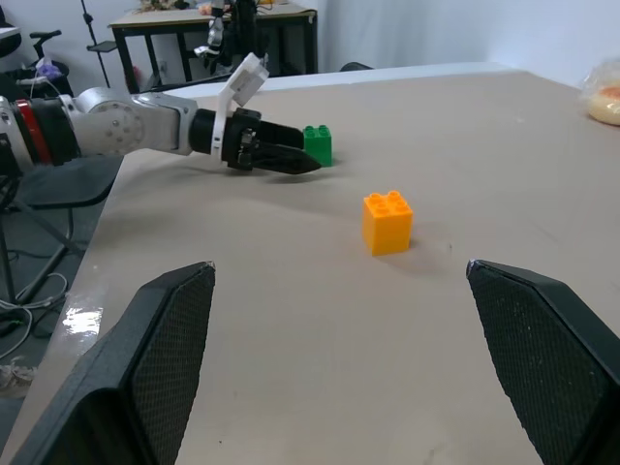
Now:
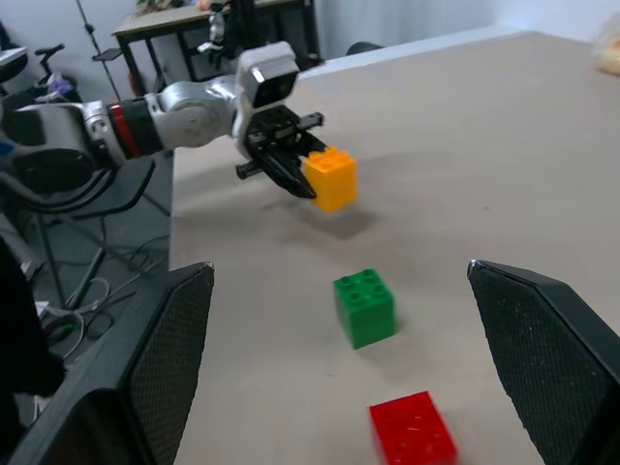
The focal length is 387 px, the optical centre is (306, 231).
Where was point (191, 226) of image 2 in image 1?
[116, 231]
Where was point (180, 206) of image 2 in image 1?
[112, 208]
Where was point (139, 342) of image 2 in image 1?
on the gripper
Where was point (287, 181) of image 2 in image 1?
moved
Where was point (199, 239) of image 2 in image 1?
[118, 248]
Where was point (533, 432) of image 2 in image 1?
on the gripper
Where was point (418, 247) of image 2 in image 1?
[361, 285]
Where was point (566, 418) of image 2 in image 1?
on the gripper
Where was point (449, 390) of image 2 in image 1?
out of view
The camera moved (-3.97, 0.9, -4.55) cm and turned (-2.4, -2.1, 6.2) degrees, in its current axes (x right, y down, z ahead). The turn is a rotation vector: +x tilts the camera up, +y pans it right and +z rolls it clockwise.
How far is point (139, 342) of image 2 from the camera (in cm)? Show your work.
Match in image 1: it moves with the camera, so can't triangulate
Depth by eye ≈ 6.3 cm
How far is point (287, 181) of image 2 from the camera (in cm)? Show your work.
Match in image 1: it moved, so can't triangulate
Depth by eye ≈ 33.8 cm
